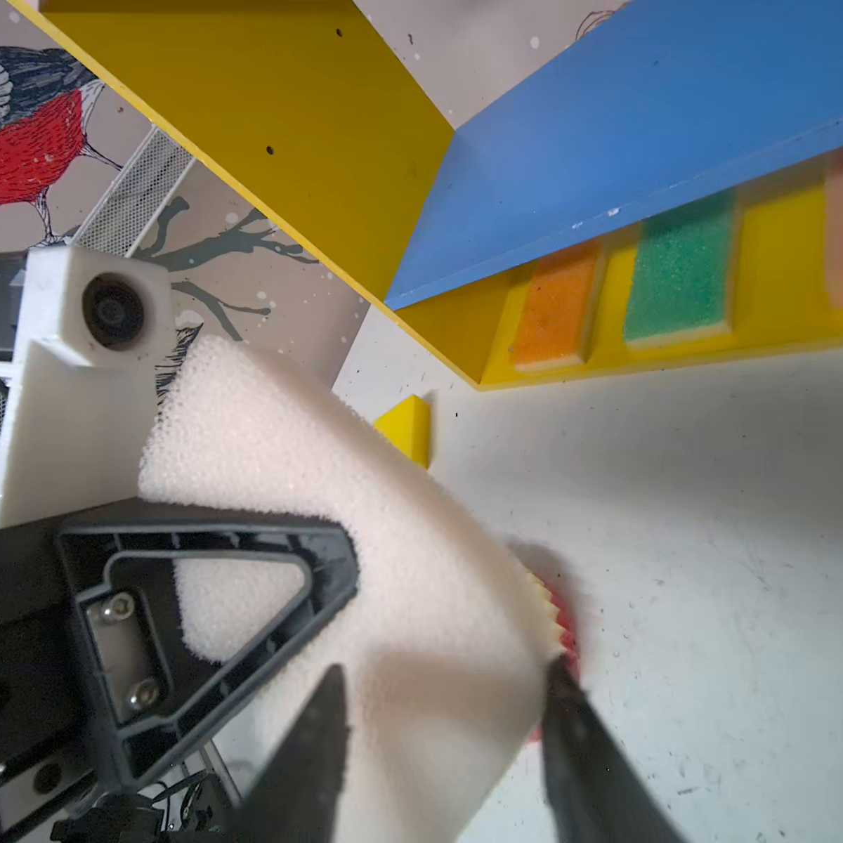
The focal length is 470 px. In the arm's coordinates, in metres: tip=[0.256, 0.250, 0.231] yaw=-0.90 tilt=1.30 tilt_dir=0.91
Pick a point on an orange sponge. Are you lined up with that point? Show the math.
Orange sponge: pixel (565, 282)
Spot straight below the gripper: (459, 692)
Error right in the picture ≈ -0.002 m
Error up in the picture ≈ 0.341 m
Picture right, in the arm's axes = (cos(yaw), sin(yaw)) = (cos(-0.90), sin(-0.90)) = (0.622, -0.783)
Picture up, in the arm's axes = (-sin(yaw), cos(yaw)) = (0.783, 0.622)
Move = error right × picture right + error up × picture up = -0.002 × (0.622, -0.783) + 0.341 × (0.783, 0.622) = (0.266, 0.214) m
Goal = tip + move = (0.256, 0.250) + (0.266, 0.214) = (0.522, 0.464) m
Distance to move = √(0.266² + 0.214²) = 0.341 m
Lined up (within 0.02 m)? 0.341 ≥ 0.02, so no
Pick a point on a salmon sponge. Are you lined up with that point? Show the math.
Salmon sponge: pixel (443, 645)
Spot straight below the gripper: (459, 692)
Error right in the picture ≈ 0.001 m
Error up in the picture ≈ 0.007 m
Picture right, in the arm's axes = (cos(yaw), sin(yaw)) = (cos(-0.90), sin(-0.90)) = (0.622, -0.783)
Picture up, in the arm's axes = (-sin(yaw), cos(yaw)) = (0.783, 0.622)
Move = error right × picture right + error up × picture up = 0.001 × (0.622, -0.783) + 0.007 × (0.783, 0.622) = (0.006, 0.004) m
Goal = tip + move = (0.256, 0.250) + (0.006, 0.004) = (0.262, 0.254) m
Distance to move = √(0.006² + 0.004²) = 0.007 m
Lined up (within 0.02 m)? 0.007 < 0.02, so yes
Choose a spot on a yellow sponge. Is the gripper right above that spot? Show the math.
Yellow sponge: pixel (406, 426)
Spot straight below the gripper: (459, 692)
Error right in the picture ≈ -0.212 m
Error up in the picture ≈ 0.312 m
Picture right, in the arm's axes = (cos(yaw), sin(yaw)) = (cos(-0.90), sin(-0.90)) = (0.622, -0.783)
Picture up, in the arm's axes = (-sin(yaw), cos(yaw)) = (0.783, 0.622)
Move = error right × picture right + error up × picture up = -0.212 × (0.622, -0.783) + 0.312 × (0.783, 0.622) = (0.112, 0.360) m
Goal = tip + move = (0.256, 0.250) + (0.112, 0.360) = (0.368, 0.610) m
Distance to move = √(0.112² + 0.360²) = 0.377 m
Lined up (within 0.02 m)? 0.377 ≥ 0.02, so no
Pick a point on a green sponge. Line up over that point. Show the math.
Green sponge: pixel (687, 247)
Spot straight below the gripper: (459, 692)
Error right in the picture ≈ 0.089 m
Error up in the picture ≈ 0.289 m
Picture right, in the arm's axes = (cos(yaw), sin(yaw)) = (cos(-0.90), sin(-0.90)) = (0.622, -0.783)
Picture up, in the arm's axes = (-sin(yaw), cos(yaw)) = (0.783, 0.622)
Move = error right × picture right + error up × picture up = 0.089 × (0.622, -0.783) + 0.289 × (0.783, 0.622) = (0.282, 0.110) m
Goal = tip + move = (0.256, 0.250) + (0.282, 0.110) = (0.538, 0.360) m
Distance to move = √(0.282² + 0.110²) = 0.303 m
Already lined up (within 0.02 m)? 0.303 ≥ 0.02, so no
